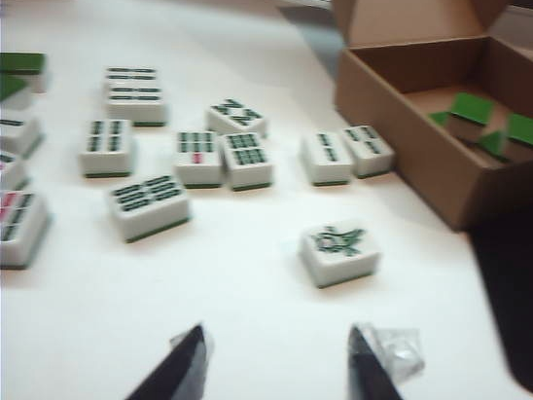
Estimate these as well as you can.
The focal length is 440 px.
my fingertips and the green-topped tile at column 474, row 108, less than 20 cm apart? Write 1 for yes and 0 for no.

0

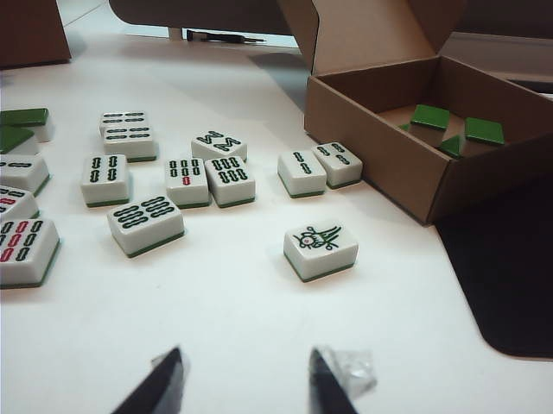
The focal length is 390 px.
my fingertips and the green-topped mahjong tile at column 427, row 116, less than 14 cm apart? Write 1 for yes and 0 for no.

0

